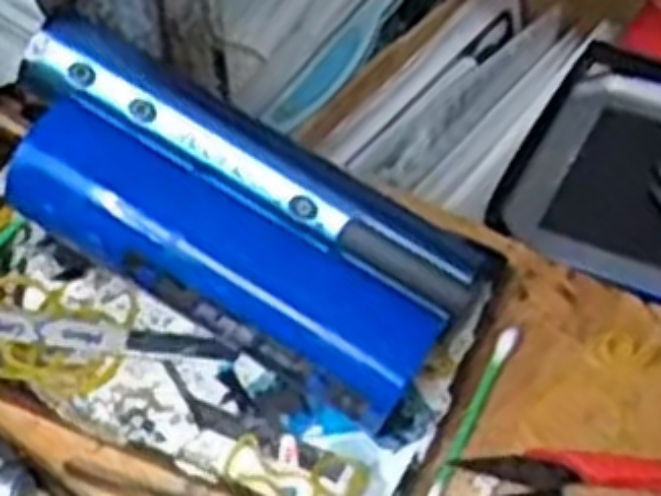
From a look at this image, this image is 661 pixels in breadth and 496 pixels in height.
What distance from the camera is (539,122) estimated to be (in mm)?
520

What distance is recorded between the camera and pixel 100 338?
44.8 cm

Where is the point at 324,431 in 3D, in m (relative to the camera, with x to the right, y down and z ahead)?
(-0.002, 0.053, 0.426)

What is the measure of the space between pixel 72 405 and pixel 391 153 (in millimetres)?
218

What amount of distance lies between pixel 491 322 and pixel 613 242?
2.19 inches

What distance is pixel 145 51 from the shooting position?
1.461 ft

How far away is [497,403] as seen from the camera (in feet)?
1.422

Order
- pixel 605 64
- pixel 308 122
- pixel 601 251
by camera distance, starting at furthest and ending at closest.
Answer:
1. pixel 308 122
2. pixel 605 64
3. pixel 601 251

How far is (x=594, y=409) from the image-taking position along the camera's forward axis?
0.430 metres

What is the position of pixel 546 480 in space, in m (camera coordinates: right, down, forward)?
(0.060, 0.065, 0.414)

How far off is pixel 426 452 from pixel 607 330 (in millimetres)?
75

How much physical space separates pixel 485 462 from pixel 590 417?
35 millimetres

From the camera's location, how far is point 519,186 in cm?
50.2

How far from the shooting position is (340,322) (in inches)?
16.11

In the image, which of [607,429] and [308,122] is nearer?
[607,429]

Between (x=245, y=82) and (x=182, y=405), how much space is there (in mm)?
261

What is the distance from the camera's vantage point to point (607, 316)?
0.447 metres

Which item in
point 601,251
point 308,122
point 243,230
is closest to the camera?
point 243,230

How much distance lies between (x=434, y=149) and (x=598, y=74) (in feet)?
0.322

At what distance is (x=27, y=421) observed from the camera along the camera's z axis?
433 millimetres

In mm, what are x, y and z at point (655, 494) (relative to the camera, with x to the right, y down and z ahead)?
(89, 67, 406)

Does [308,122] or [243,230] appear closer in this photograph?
[243,230]

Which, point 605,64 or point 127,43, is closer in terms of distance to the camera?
point 127,43
